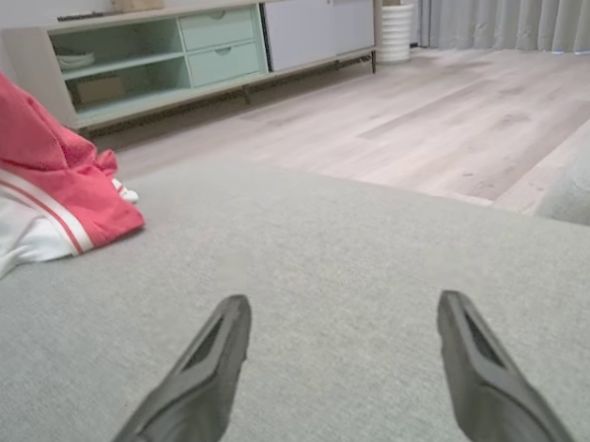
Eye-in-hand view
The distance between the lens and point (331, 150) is 1.8 metres.
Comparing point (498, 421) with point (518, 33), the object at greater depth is point (518, 33).
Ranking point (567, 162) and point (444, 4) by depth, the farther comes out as point (444, 4).
